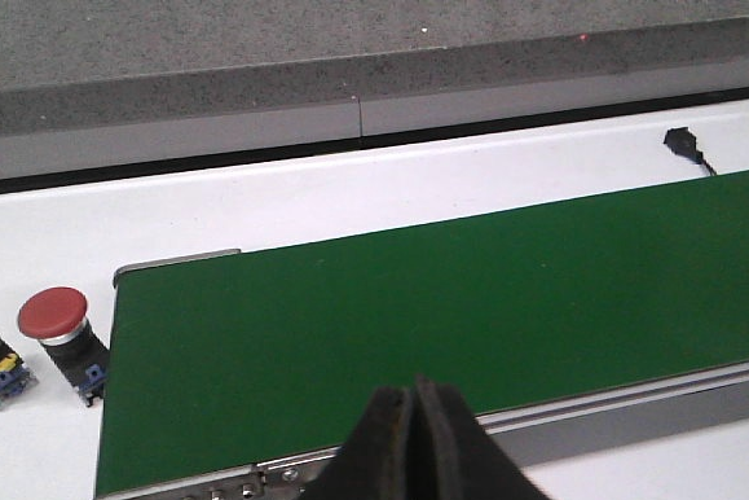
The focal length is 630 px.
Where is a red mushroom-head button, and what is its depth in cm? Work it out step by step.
Location: (53, 311)
Endpoints: (18, 313), (84, 313)
Span in the image = 84 - 18 = 66 px
Actual span ~ 3.8 cm
Distance = focal length * actual span / span in the image = 630 * 3.8 / 66 = 36.3 cm
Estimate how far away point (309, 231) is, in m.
0.52
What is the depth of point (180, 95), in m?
0.53
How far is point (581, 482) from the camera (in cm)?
37.9
